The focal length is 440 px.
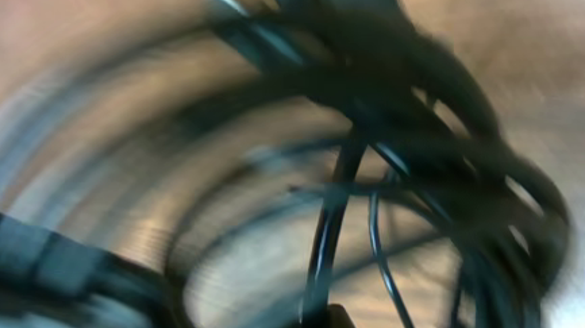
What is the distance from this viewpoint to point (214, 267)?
39.9 centimetres

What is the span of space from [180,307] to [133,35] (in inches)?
14.35

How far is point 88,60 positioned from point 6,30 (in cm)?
27.2

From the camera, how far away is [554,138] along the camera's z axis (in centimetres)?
16.4

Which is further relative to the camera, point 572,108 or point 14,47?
point 14,47

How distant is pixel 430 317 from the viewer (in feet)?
0.769

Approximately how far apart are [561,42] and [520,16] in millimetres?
18

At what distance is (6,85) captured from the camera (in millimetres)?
689

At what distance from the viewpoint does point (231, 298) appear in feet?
1.288

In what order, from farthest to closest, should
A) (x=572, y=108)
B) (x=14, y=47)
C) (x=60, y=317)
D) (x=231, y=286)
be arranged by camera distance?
1. (x=14, y=47)
2. (x=231, y=286)
3. (x=572, y=108)
4. (x=60, y=317)

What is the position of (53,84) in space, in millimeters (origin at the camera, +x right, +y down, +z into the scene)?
(-298, -100, 565)

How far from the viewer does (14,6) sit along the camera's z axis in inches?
23.13

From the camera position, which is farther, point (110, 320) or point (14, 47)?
point (14, 47)

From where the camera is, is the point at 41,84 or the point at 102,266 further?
the point at 41,84

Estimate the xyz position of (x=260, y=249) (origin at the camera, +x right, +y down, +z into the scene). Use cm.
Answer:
(-2.4, 6.5, 33.6)

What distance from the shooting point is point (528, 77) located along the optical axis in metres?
0.164

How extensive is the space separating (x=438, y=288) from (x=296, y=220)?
10.5 cm

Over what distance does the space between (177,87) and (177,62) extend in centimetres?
2.0

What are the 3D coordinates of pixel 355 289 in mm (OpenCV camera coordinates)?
(40, 79, 272)

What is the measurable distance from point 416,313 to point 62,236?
0.217 m

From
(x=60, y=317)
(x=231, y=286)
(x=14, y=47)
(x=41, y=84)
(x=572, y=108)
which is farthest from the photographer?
(x=14, y=47)

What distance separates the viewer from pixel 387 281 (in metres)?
0.247

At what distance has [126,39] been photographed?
1.291ft
